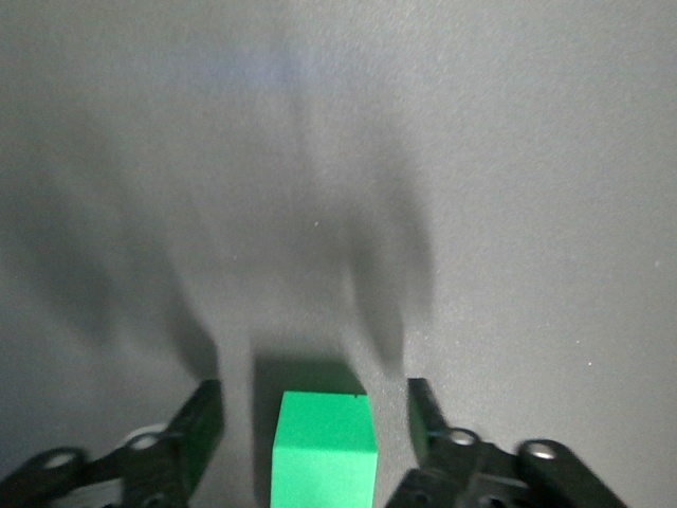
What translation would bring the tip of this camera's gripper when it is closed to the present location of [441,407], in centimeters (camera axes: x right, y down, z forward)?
(5.3, 0.1, 0.9)

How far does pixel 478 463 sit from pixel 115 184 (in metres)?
0.142

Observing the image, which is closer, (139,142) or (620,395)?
(139,142)

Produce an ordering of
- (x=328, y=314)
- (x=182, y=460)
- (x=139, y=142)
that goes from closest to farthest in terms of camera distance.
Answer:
(x=182, y=460), (x=139, y=142), (x=328, y=314)

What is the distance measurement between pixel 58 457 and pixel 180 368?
0.061m

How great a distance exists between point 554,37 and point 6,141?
0.188 m

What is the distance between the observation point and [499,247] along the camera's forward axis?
0.156m

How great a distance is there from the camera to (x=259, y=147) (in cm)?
14.2

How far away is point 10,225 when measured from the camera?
14.3cm

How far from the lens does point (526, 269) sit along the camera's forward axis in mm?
159

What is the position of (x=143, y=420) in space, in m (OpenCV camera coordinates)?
(-0.081, 0.066, 0.167)

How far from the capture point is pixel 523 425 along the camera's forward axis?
17.9cm

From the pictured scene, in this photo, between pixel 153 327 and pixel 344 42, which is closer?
pixel 344 42

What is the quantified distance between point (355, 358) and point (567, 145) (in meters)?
0.113

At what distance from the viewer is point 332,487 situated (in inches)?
5.37

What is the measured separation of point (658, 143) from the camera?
0.150m

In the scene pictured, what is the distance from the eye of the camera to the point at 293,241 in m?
0.151

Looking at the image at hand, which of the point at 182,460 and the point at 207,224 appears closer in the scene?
the point at 182,460

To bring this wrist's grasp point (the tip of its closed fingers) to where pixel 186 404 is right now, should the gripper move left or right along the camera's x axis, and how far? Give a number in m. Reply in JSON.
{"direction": "left", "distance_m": 0.041}

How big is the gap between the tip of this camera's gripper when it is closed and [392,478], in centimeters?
5.2

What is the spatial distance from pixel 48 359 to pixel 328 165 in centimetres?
13.1

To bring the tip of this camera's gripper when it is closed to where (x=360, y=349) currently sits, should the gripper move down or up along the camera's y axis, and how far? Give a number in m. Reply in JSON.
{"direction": "up", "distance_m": 0.026}

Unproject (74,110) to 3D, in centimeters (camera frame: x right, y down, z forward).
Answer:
(-8.9, -4.9, 13.5)

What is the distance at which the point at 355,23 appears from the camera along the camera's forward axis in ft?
0.438

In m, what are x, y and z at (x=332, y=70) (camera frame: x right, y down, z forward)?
(-0.003, -0.063, 0.137)

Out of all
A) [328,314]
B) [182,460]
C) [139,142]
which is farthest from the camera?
[328,314]

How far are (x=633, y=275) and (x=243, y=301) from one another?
15.5 cm
